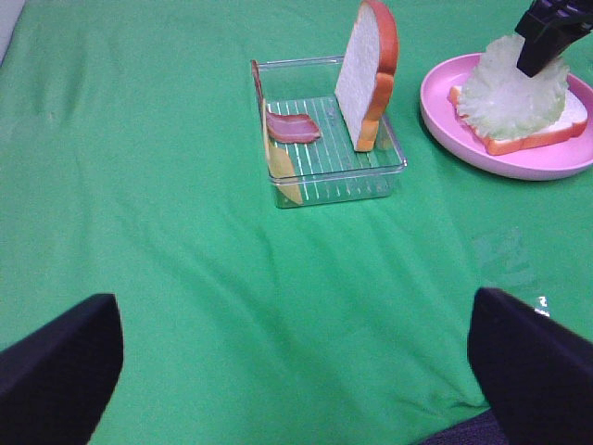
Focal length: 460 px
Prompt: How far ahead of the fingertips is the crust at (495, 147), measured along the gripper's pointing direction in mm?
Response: In the gripper's forward direction, the gap from the tips to the crust at (495, 147) measures 379 mm.

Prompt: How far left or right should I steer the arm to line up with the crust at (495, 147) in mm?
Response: To be in line with the crust at (495, 147), the fingertips should slide 221 mm to the right.

